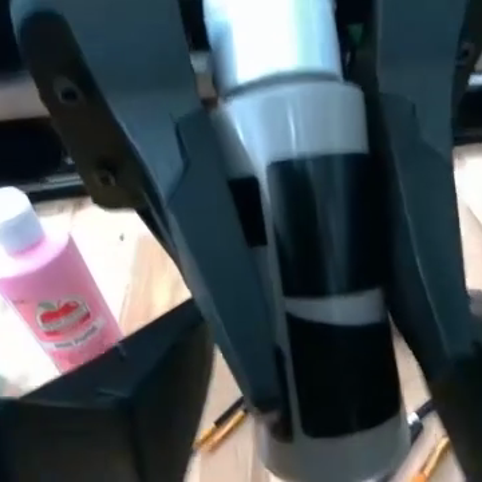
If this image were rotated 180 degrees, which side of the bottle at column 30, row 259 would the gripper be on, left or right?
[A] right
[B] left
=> B
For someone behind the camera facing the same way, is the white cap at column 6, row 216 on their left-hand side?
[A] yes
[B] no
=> A
